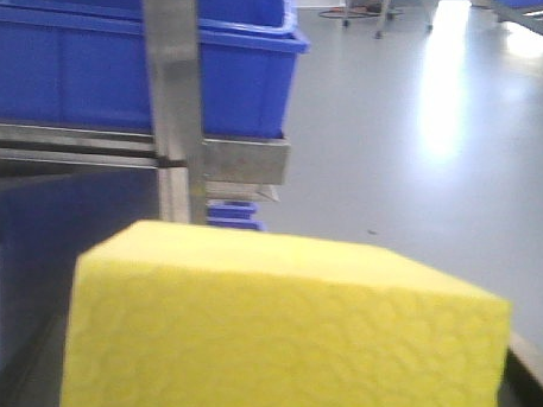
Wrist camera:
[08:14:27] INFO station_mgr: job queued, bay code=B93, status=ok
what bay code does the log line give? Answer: B93
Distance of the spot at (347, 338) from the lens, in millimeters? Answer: Around 80mm.
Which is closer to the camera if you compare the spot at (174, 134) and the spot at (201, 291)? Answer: The spot at (201, 291), by the look of it.
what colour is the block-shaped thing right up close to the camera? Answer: it's yellow.
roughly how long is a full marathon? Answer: about 42 km
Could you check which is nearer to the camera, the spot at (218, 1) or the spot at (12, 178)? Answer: The spot at (12, 178) sits closer.
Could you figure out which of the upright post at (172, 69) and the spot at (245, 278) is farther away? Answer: That's the upright post at (172, 69).
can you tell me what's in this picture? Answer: a blurry yellow block is close up in front, with blue bins on a metal frame and a shiny grey floor behind it.
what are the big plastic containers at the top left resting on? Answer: a metal frame
